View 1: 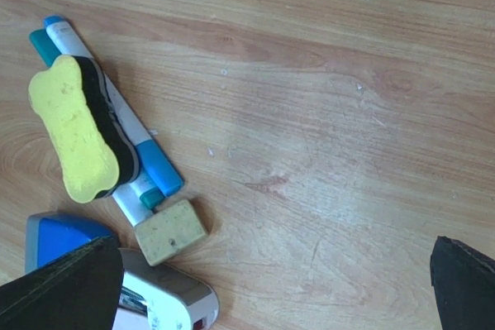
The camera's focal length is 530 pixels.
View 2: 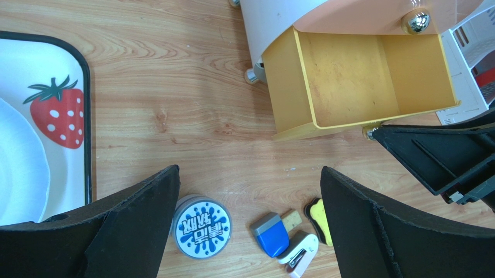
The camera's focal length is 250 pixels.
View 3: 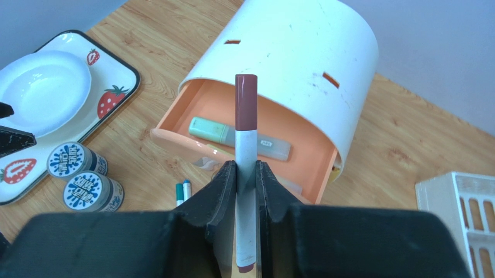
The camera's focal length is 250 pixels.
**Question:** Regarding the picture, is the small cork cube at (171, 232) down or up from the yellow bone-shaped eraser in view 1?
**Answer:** down

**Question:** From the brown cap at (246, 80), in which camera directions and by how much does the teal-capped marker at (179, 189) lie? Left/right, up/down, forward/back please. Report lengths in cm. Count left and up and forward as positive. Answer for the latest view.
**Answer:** (+11.7, -12.5, +30.7)

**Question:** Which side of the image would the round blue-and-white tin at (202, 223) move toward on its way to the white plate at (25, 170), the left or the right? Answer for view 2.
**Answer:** left

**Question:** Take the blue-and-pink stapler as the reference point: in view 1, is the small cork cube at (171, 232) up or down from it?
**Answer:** up

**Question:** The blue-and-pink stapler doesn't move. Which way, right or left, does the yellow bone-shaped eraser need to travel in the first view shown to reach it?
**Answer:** right

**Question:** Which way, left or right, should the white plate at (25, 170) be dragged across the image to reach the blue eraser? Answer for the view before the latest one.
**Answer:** right

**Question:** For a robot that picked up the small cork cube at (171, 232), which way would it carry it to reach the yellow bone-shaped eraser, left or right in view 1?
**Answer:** left

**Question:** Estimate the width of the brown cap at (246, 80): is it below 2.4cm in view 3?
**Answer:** yes

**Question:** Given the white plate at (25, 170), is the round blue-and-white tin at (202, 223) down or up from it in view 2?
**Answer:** down

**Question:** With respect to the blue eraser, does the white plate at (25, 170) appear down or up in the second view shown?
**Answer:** up

